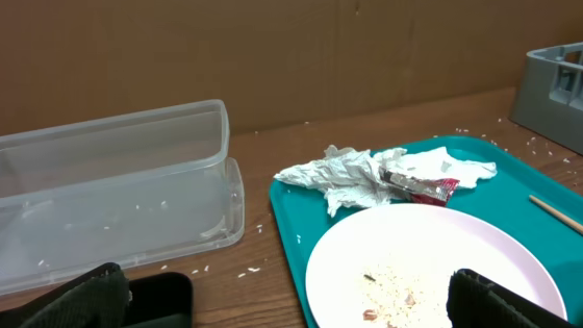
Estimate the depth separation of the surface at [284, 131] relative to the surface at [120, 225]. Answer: 26.5 cm
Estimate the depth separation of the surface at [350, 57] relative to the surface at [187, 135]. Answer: 13.2 cm
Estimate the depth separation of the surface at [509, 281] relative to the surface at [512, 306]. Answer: 19.7 cm
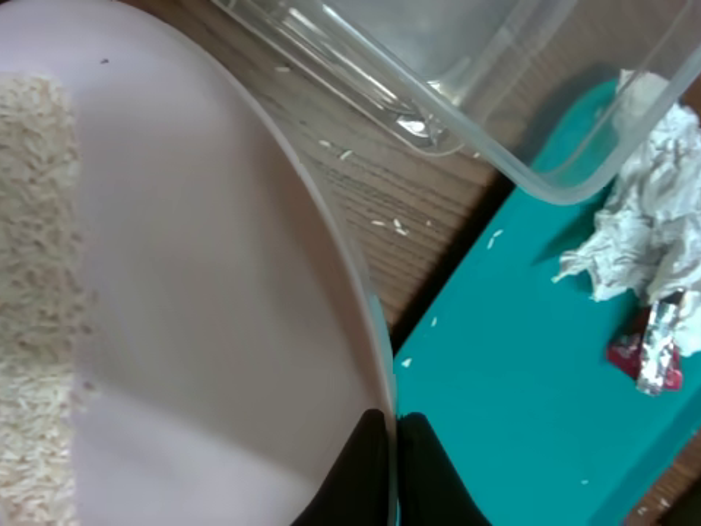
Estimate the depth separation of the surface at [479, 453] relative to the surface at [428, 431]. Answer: 24.6 cm
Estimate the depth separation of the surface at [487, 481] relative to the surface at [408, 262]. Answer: 8.5 cm
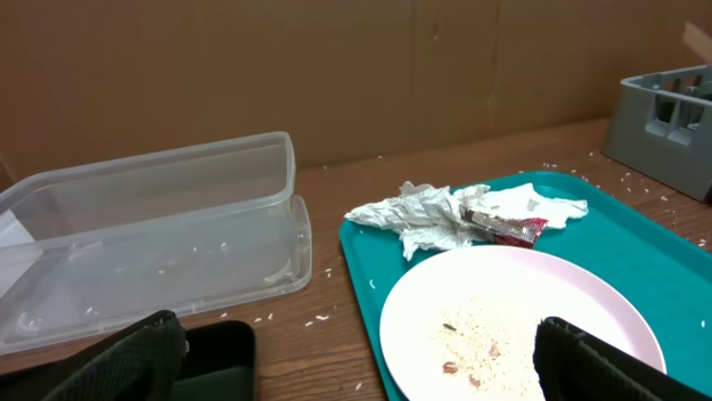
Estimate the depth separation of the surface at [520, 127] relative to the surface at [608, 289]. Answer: 36.5 cm
